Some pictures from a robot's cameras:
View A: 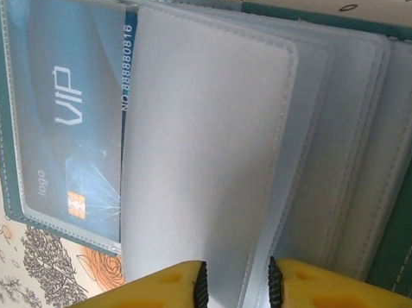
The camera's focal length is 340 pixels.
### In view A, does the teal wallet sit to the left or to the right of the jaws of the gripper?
right

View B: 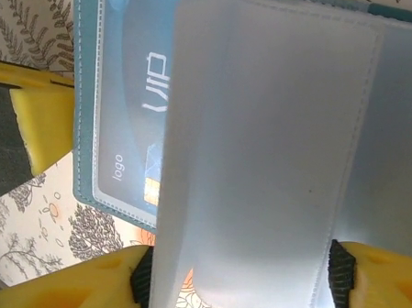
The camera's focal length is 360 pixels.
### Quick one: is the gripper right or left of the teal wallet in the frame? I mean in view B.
left

